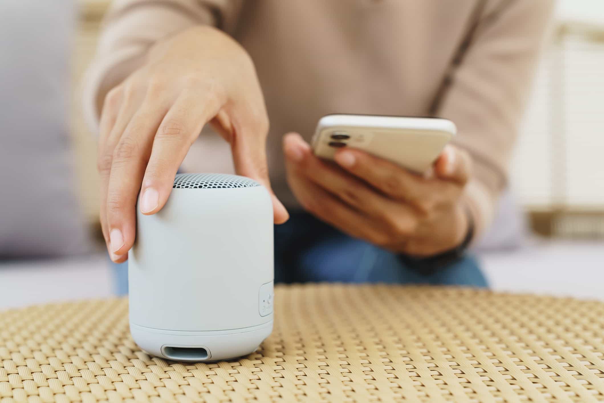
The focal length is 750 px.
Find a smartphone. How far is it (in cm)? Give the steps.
Position in the image: (385, 137)
Opposite edges: (315, 134), (448, 141)
Size in pixels = sqrt((448 - 315)**2 + (141 - 134)**2) = 133 px
True size ~ 7.6 cm
Distance = focal length * true size / size in pixels = 750 * 7.6 / 133 = 42.9 cm
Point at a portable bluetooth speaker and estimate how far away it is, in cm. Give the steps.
Position in the image: (204, 269)
Opposite edges: (182, 360), (226, 175)
Size in pixels = sqrt((226 - 182)**2 + (360 - 175)**2) = 190 px
True size ~ 8.8 cm
Distance = focal length * true size / size in pixels = 750 * 8.8 / 190 = 34.7 cm
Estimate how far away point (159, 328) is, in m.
0.350
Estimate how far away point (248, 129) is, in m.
0.410
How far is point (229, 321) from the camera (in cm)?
34.9
